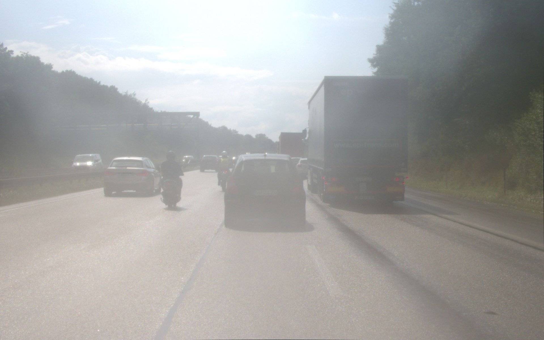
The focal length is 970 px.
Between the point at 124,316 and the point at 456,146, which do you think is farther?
the point at 456,146

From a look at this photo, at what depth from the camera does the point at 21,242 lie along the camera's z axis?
1669 cm

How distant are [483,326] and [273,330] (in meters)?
1.95

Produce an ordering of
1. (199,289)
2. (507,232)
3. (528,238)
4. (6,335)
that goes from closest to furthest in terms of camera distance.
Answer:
(6,335), (199,289), (528,238), (507,232)

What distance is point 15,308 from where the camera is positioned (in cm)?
952

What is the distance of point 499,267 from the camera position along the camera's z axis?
13.5m

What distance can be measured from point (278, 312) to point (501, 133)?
45.9m

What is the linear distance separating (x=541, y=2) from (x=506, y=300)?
41078 millimetres

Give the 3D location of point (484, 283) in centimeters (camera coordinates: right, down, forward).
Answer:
(258, 141, 1172)

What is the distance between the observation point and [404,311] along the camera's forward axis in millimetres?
9404

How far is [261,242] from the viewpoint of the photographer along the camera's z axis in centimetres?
1700

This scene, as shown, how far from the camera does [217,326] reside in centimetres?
860

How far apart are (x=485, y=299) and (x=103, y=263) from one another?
5.51 m

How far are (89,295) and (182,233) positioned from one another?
27.7 feet

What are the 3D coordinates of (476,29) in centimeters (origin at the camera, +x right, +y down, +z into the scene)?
(1129, -743, 5319)

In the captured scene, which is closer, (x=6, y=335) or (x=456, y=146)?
(x=6, y=335)

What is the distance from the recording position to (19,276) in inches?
472

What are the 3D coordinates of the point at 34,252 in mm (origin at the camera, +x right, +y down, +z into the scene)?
(-3664, 1323, 15111)

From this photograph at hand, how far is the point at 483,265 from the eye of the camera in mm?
13595

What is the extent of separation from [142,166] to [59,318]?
27118mm

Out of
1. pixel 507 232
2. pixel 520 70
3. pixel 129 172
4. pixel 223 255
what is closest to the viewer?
pixel 223 255

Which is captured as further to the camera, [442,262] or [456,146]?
[456,146]

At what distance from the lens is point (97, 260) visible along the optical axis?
46.3 feet
